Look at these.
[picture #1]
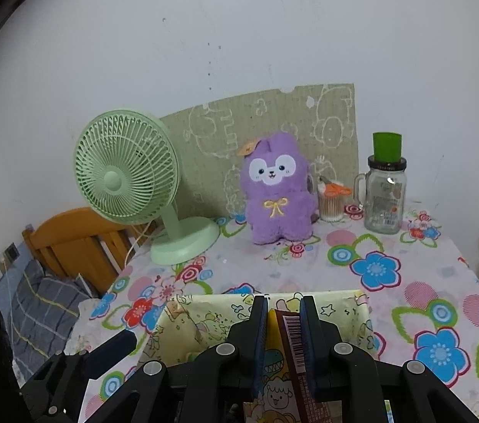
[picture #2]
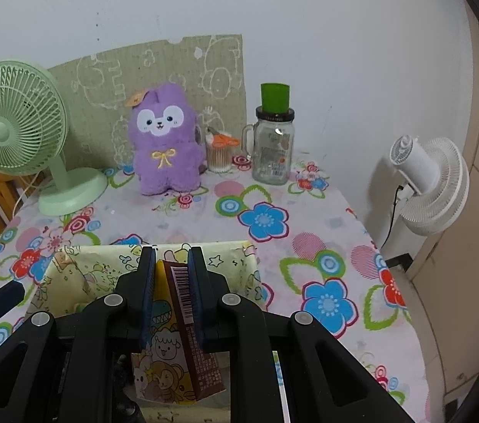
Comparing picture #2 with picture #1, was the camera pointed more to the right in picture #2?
Yes.
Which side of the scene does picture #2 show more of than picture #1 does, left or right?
Right.
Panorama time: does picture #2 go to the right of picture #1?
Yes.
